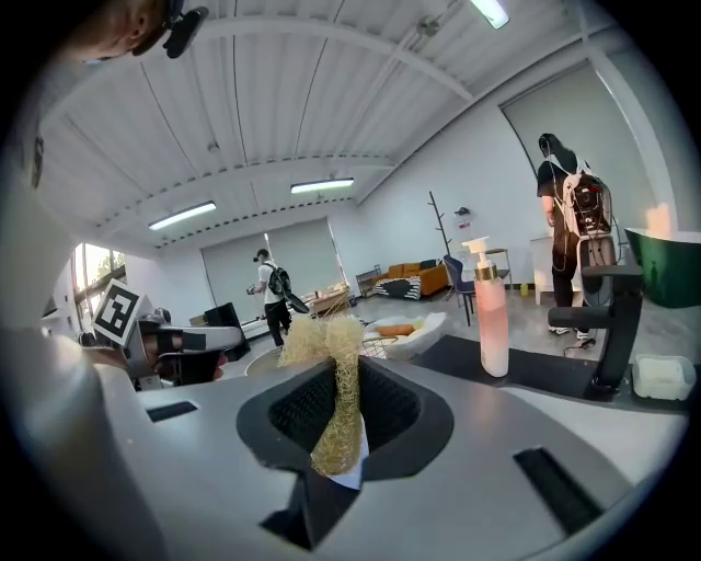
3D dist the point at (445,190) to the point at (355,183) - 2.22 m
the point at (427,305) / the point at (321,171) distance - 2.89 m
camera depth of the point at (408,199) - 3.18 m
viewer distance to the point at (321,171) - 2.55 m
